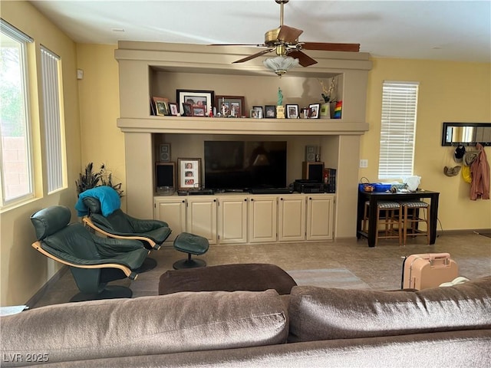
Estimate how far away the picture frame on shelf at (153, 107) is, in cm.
459.8
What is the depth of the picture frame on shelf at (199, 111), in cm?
479.3
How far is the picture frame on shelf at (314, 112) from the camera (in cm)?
500.8
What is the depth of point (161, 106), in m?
4.60
